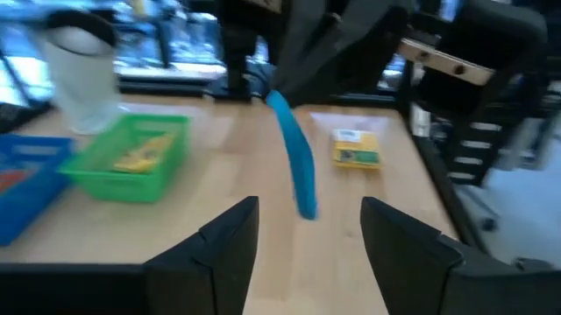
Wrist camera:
What's the lateral misalignment of the green basket near (110, 185) relative to the jaws? Report lengths in cm.
left by 22.6 cm
how much further forward from fingertips to the green basket near (110, 185)
Report lengths in cm.
22.1 cm
